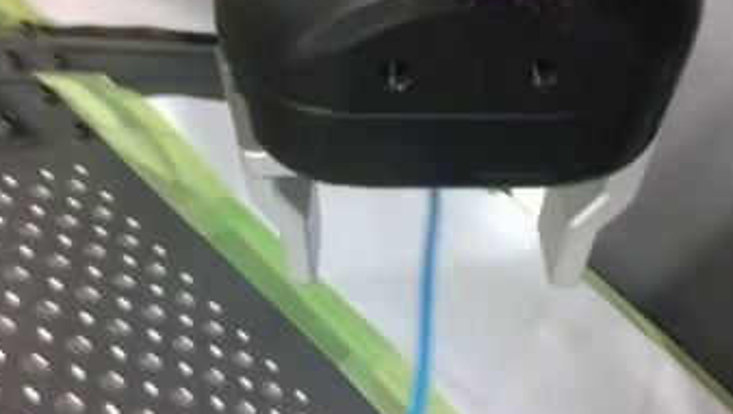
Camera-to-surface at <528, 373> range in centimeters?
I'd estimate 44.8 centimetres.
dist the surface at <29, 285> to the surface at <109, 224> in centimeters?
I'd say 6.1 centimetres.
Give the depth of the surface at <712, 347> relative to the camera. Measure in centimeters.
66.7 centimetres, roughly.
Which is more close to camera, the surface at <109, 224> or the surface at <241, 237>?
The surface at <109, 224>, by the look of it.
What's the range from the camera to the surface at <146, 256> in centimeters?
Around 32.3 centimetres.
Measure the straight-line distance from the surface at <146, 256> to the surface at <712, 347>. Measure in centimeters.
Looks like 58.9 centimetres.
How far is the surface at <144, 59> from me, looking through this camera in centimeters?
Depth: 48.3 centimetres.
